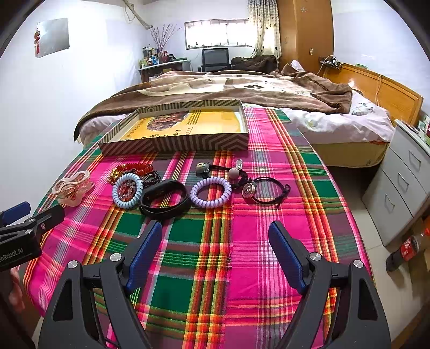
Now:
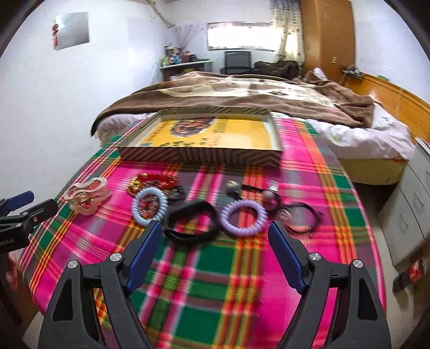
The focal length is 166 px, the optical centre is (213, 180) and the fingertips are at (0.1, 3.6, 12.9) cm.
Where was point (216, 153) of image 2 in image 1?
[187, 141]
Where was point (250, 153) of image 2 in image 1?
[218, 137]
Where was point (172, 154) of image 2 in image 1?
[148, 145]
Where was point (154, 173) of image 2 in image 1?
[132, 163]
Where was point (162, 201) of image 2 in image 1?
[138, 184]
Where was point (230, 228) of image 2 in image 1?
[199, 202]
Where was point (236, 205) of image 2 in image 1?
[205, 183]
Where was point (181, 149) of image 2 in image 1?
[155, 140]
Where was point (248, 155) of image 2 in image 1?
[216, 139]
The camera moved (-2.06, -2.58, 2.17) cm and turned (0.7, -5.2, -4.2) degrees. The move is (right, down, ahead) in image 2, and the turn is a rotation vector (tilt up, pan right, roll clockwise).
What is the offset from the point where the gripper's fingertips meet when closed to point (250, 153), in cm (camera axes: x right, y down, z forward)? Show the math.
In image 1: (218, 137)
Lens distortion: too large to triangulate
Depth by eye: about 25.7 cm
Right of the camera: about 5.9 cm
Down from the camera: about -4.3 cm
From the fingertips = (right, down, depth) - fingertips = (5.9, -4.3, 25.7) - (0.1, 3.6, 12.9) = (5.8, -7.9, 12.8) cm
Between the fingers? no
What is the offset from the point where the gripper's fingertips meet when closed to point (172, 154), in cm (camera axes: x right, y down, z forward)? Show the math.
In image 1: (148, 145)
Lens distortion: too large to triangulate
Depth by eye: about 28.5 cm
Right of the camera: about -7.3 cm
Down from the camera: about -4.6 cm
From the fingertips = (right, down, depth) - fingertips = (-7.3, -4.6, 28.5) - (0.1, 3.6, 12.9) = (-7.4, -8.2, 15.6) cm
Between the fingers? no
